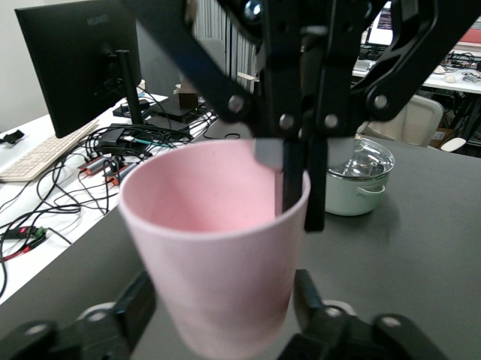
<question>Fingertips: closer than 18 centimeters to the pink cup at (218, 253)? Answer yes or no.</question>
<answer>yes</answer>
